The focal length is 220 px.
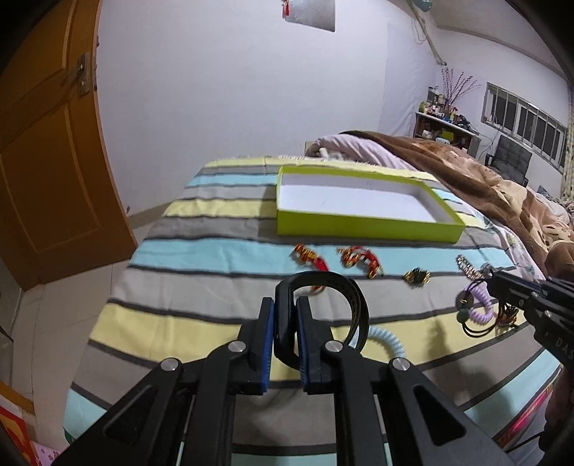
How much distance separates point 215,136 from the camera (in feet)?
3.637

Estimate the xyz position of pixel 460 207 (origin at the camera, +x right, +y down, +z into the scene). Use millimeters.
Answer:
(375, -81, 348)

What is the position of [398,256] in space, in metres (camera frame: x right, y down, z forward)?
(0.138, 0.012, 0.237)

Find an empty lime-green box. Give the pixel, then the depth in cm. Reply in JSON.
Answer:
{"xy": [359, 231], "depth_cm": 25.1}

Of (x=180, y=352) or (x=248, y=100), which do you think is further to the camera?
(x=248, y=100)

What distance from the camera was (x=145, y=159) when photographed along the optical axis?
0.975m

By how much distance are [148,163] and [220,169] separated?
891mm

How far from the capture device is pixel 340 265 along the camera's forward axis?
0.226 meters

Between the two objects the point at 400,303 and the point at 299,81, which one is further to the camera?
the point at 299,81

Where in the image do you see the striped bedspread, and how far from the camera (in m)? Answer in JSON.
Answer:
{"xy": [216, 251], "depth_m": 0.235}

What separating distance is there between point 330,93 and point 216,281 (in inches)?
62.12

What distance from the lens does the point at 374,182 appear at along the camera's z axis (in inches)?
14.31

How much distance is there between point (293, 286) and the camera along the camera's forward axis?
0.430 feet

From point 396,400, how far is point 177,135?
1303mm

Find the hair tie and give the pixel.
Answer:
(470, 319)

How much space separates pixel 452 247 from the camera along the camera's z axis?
25.3cm

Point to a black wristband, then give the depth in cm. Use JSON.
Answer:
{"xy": [353, 304], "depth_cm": 13.0}

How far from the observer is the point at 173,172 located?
1.110m

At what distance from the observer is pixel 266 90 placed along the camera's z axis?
3.505ft

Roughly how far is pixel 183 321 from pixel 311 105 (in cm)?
151.3

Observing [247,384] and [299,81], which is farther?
[299,81]
